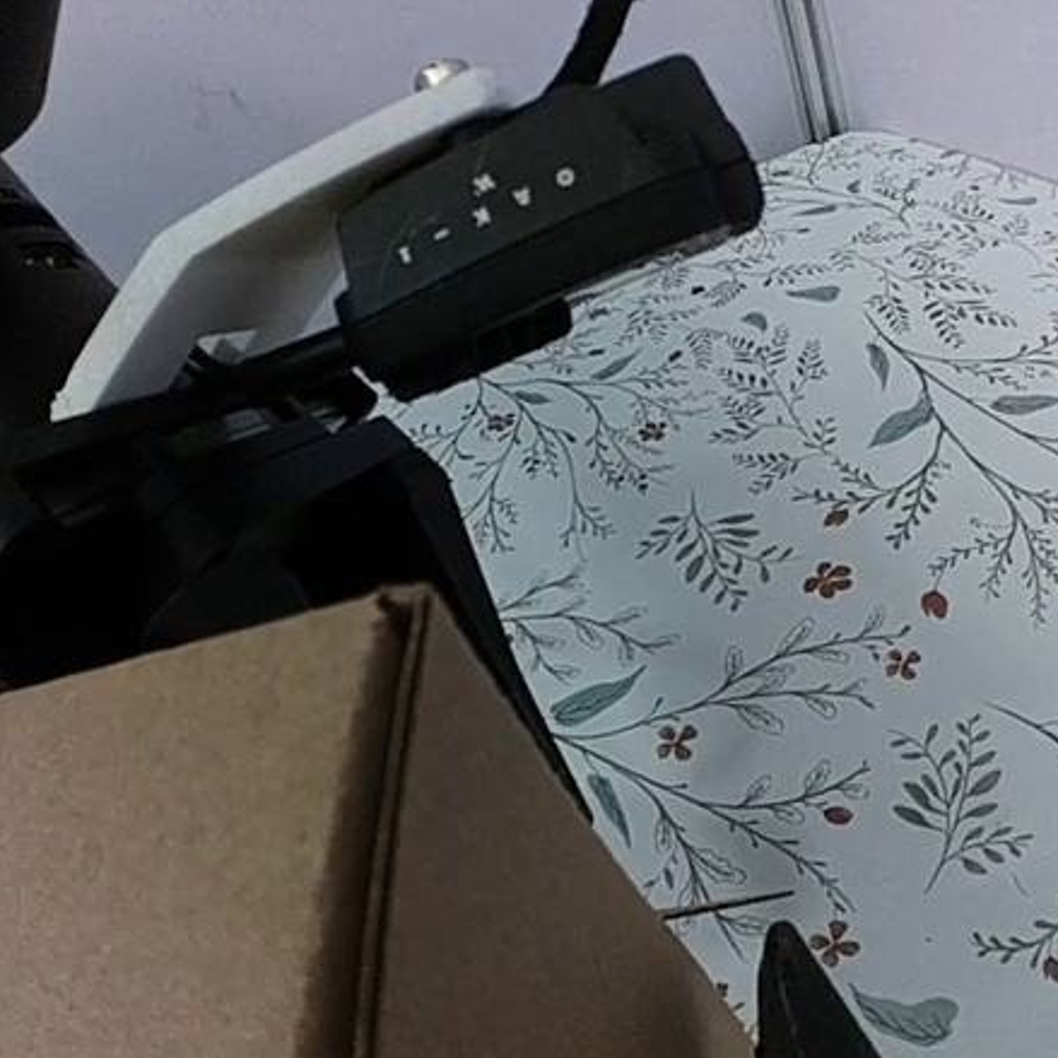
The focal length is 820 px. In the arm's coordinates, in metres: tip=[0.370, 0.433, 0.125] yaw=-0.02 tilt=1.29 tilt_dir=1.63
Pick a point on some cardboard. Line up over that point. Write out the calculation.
Cardboard: at (268, 871)
Going straight down, the gripper lands at: (664, 959)
Error right in the image ≈ -0.007 m
Error up in the image ≈ -0.017 m (measured in the arm's xy plane; from this camera angle, the point appears above the landing spot)
Image right, in the arm's axes = (cos(yaw), sin(yaw)) = (cos(-0.02), sin(-0.02)) = (1.000, -0.020)
Image up, in the arm's axes = (-sin(yaw), cos(yaw)) = (0.020, 1.000)
Move = error right × image right + error up × image up = -0.007 × (1.000, -0.020) + (-0.017) × (0.020, 1.000) = (-0.007, -0.017) m
Target = tip + move = (0.370, 0.433) + (-0.007, -0.017) = (0.363, 0.416) m
Distance to move = √((-0.007)² + (-0.017)²) = 0.018 m
Lined up to begin with (within 0.02 m)? 0.018 < 0.02, so yes
